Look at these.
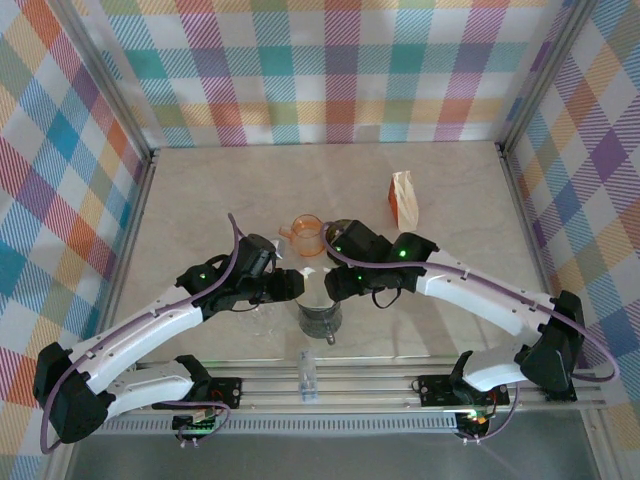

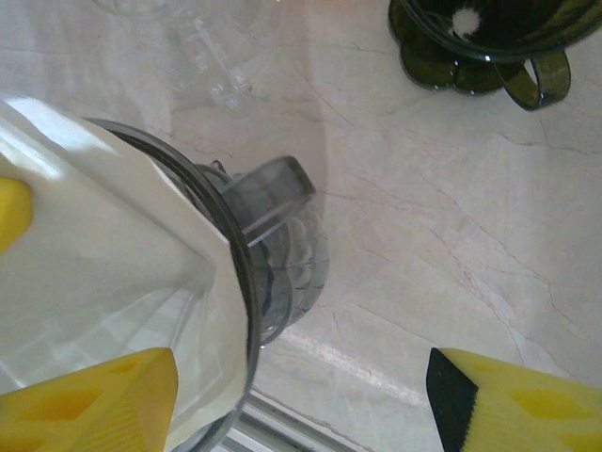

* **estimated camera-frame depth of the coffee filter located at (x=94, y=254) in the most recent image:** 12 centimeters
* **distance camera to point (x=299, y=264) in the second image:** 26 centimeters
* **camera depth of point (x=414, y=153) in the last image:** 25 centimeters
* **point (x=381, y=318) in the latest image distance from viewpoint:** 26 centimeters
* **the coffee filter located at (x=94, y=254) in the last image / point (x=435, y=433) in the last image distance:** 25 centimeters
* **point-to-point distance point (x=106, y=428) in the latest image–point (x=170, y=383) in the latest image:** 3 centimeters
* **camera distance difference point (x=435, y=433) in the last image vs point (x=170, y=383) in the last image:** 16 centimeters
